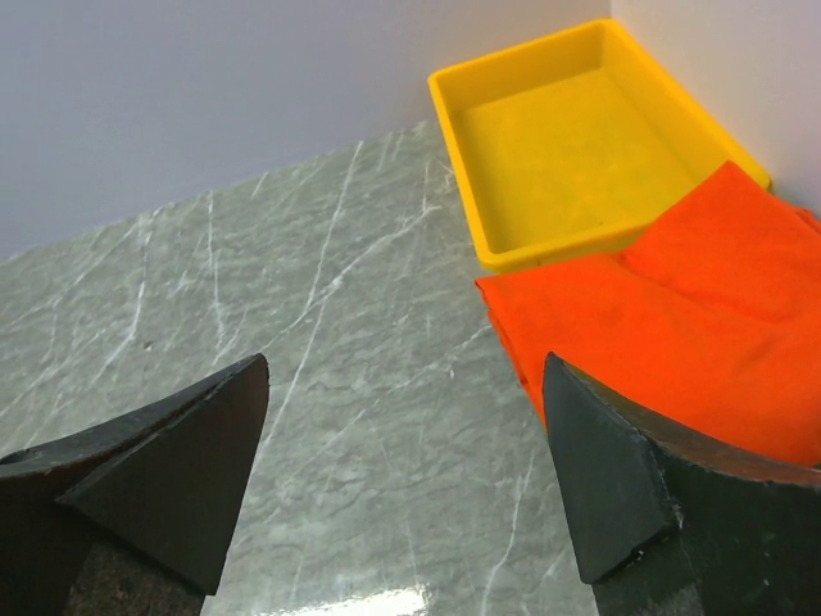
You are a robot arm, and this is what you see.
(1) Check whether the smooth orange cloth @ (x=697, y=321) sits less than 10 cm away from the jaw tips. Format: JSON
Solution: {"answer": false}
